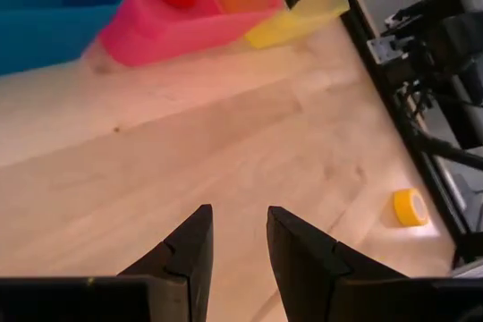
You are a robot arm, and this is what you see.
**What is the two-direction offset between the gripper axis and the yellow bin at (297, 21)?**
Right by 9.3 cm / up by 10.0 cm.

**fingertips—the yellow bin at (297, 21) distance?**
Around 32.1 cm.

